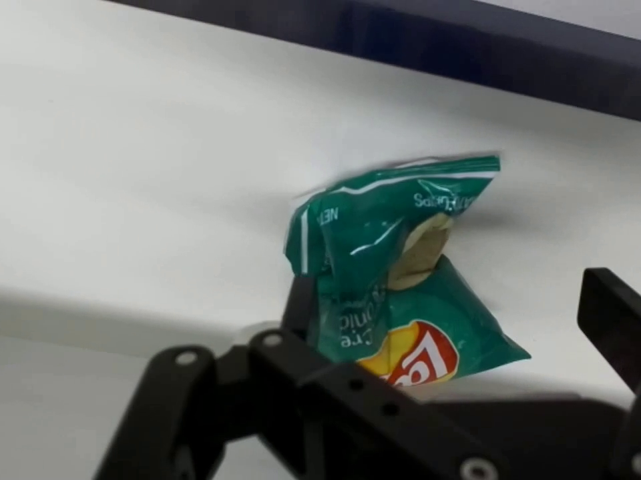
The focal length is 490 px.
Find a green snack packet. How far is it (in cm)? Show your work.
Location: (407, 322)
Endpoints: (386, 168), (419, 383)
Size in the image = √((419 - 386)² + (383 - 168)²) = 218 px
Actual size ≈ 9.6 cm
Distance from the camera = focal length · actual size / size in the image = 490 · 9.6 / 218 = 21.6 cm
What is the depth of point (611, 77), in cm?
18.8
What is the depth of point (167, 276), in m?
0.310
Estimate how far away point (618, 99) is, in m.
0.193
